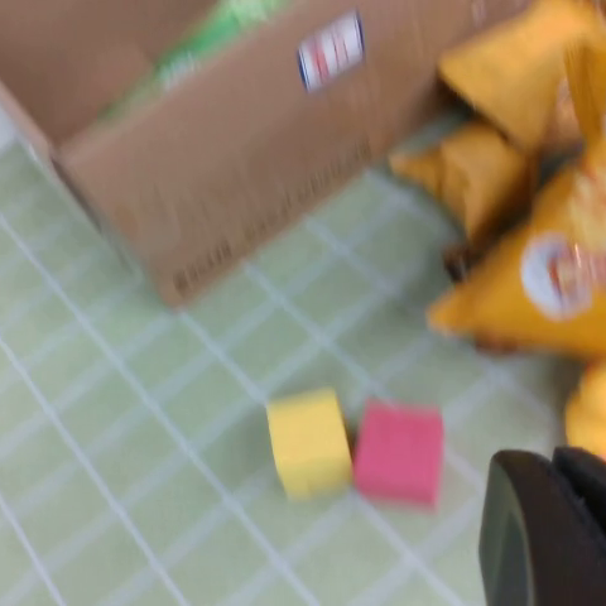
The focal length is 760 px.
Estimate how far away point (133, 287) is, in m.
0.481
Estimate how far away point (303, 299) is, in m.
0.443
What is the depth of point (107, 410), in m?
0.438
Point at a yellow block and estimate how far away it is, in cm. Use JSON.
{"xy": [309, 441], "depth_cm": 36.0}
